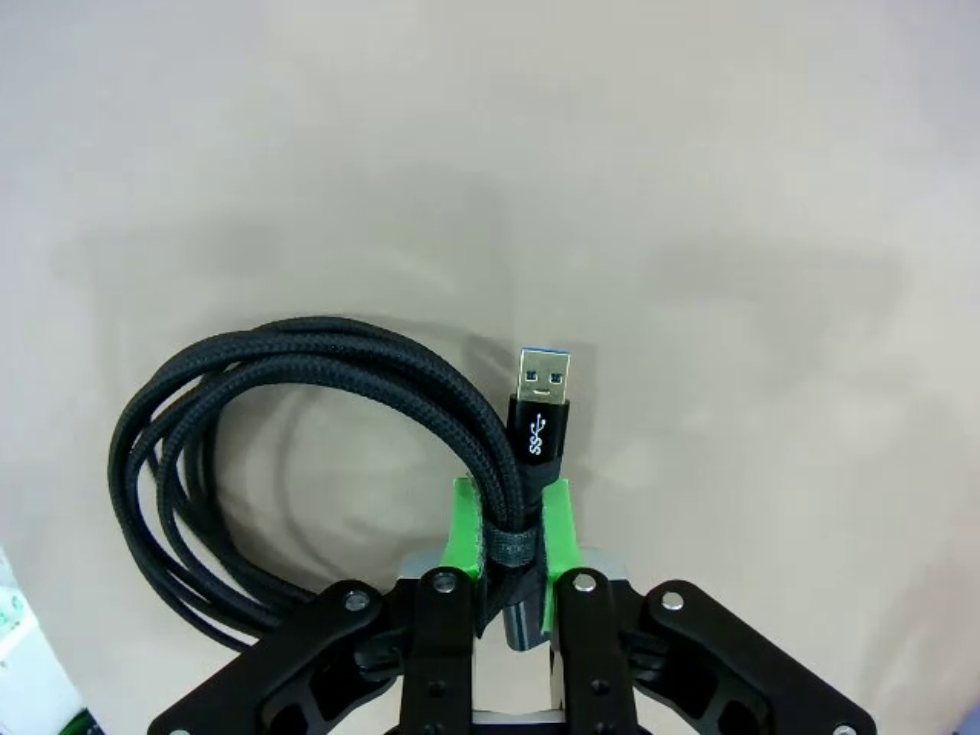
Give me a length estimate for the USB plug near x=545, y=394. Best guess, 3 centimetres.
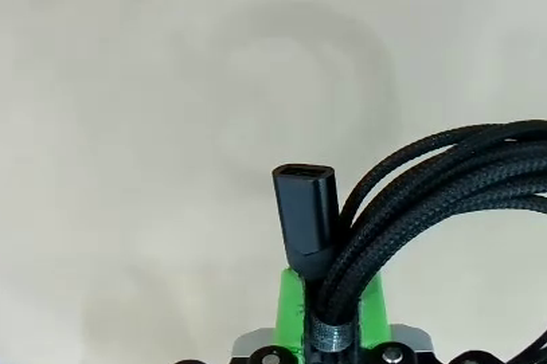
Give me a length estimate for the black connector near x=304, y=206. Best guess, 3 centimetres.
